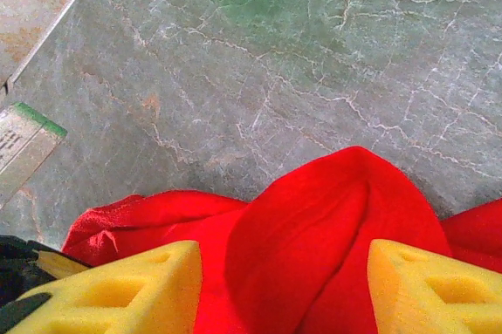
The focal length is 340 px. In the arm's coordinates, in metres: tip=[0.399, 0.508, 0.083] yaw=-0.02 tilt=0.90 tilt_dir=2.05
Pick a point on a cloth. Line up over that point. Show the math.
Cloth: pixel (284, 255)
Where the gripper would land: (325, 251)
Offset right in the image ≈ -0.013 m
Offset up in the image ≈ -0.001 m
Image right, in the arm's axes = (cos(yaw), sin(yaw)) = (cos(-0.02), sin(-0.02)) = (1.000, -0.020)
Image up, in the arm's axes = (-sin(yaw), cos(yaw)) = (0.020, 1.000)
Move = offset right · image right + offset up · image up = -0.013 · (1.000, -0.020) + (-0.001) · (0.020, 1.000) = (-0.013, -0.001) m
New position = tip + move = (0.399, 0.508) + (-0.013, -0.001) = (0.386, 0.507) m
Length of the move = √((-0.013)² + (-0.001)²) = 0.013 m
Lined up to begin with (within 0.02 m)? 0.013 < 0.02, so yes
